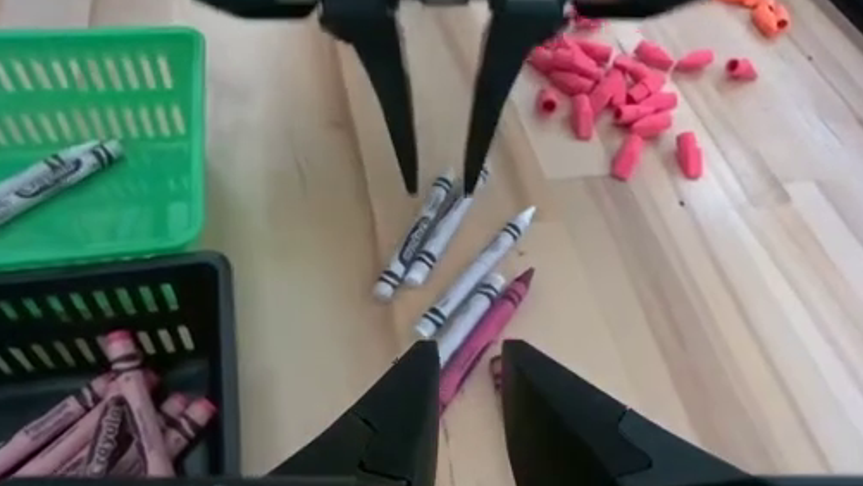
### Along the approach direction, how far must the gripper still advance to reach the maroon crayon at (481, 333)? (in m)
The maroon crayon at (481, 333): 0.112 m.

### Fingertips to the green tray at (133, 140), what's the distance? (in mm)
Estimated at 229 mm.

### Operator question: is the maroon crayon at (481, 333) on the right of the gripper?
yes

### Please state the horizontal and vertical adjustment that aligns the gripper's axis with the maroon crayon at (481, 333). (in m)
You'd move 0.013 m right and 0.053 m down.

